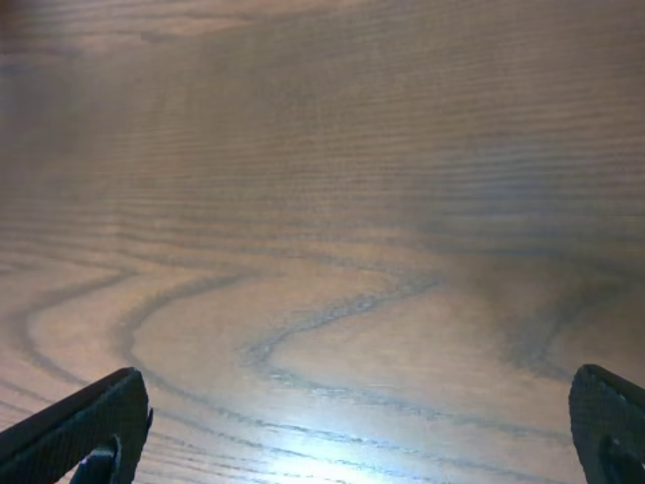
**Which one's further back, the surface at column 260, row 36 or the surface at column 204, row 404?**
the surface at column 260, row 36

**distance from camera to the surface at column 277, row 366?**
0.234 meters

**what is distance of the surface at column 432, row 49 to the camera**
0.247 meters

